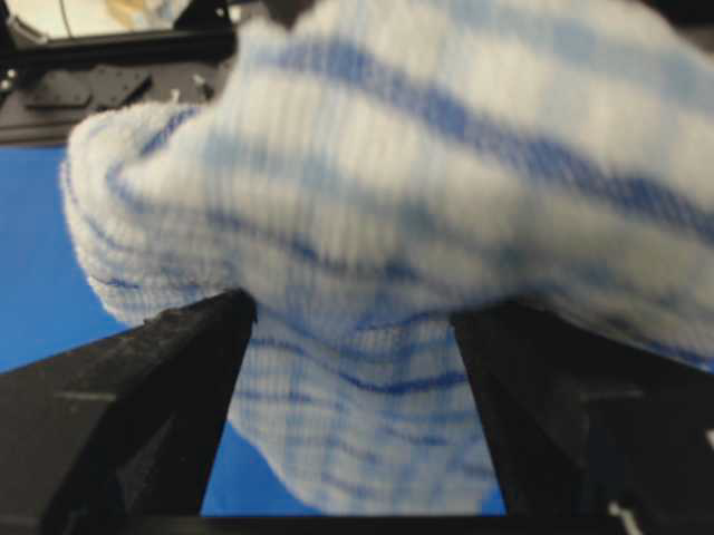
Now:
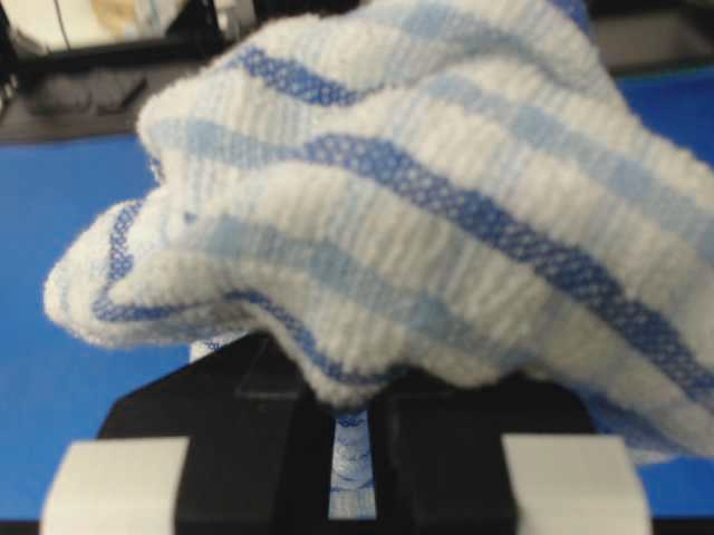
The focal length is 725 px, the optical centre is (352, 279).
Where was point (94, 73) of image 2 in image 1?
[96, 69]
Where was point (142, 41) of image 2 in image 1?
[150, 31]
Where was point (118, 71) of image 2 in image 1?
[122, 68]
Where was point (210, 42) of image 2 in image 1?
[219, 36]
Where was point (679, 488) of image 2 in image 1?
out of view
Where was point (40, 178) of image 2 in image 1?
[34, 179]
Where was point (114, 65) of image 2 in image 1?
[117, 58]
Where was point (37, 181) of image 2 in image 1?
[31, 182]
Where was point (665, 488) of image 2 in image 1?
out of view
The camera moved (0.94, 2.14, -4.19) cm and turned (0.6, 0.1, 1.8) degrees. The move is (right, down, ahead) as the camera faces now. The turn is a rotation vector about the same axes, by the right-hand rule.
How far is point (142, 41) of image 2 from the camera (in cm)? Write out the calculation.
In image 1: (150, 31)
Lens distortion: small
Without the rotation = (150, 31) rotated by (-0.6, -0.1, -1.8) degrees = (142, 46)
Parallax in y = 46 - 41 = 5 px, too small to triangulate
Depth ≈ 81.1 cm
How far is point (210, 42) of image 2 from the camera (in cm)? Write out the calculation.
In image 1: (219, 36)
Lens distortion: small
Without the rotation = (219, 36) rotated by (-0.6, -0.1, -1.8) degrees = (211, 49)
Parallax in y = 49 - 42 = 7 px, too small to triangulate
Depth ≈ 80.2 cm
